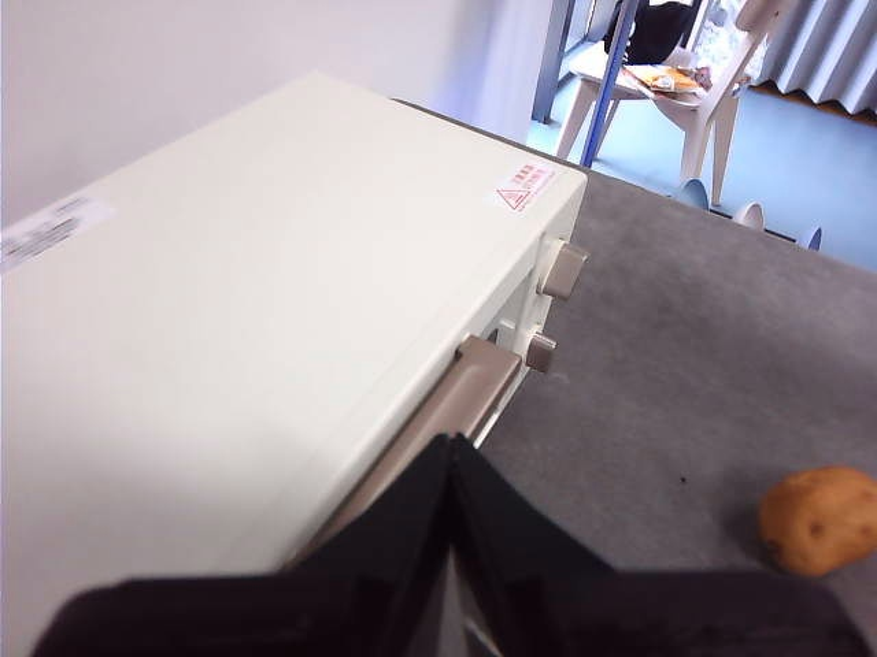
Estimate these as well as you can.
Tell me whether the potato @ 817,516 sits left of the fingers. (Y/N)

N

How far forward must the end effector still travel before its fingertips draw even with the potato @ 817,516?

approximately 22.3 centimetres

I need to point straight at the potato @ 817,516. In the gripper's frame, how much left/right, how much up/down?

right 23.1 centimetres, down 17.8 centimetres

